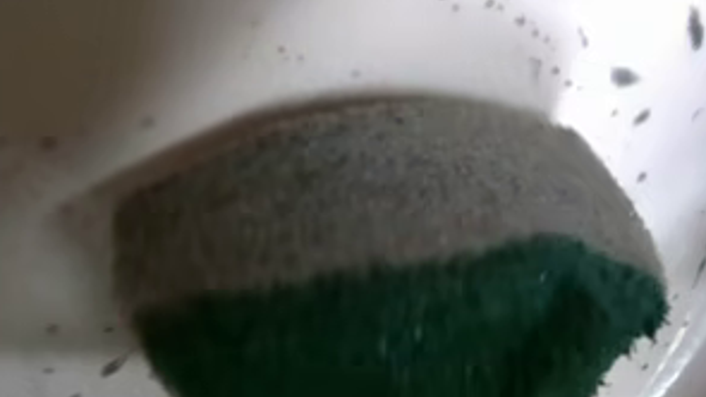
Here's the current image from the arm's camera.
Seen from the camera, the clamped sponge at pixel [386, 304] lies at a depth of 71 millimetres.
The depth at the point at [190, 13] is 77 millimetres.
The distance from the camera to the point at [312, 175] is 80 millimetres.
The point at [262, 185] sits 81 millimetres from the camera.
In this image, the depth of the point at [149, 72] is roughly 79 millimetres.
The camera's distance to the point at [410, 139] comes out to 83 millimetres.
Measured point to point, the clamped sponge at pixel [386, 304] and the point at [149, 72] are 33 millimetres apart.
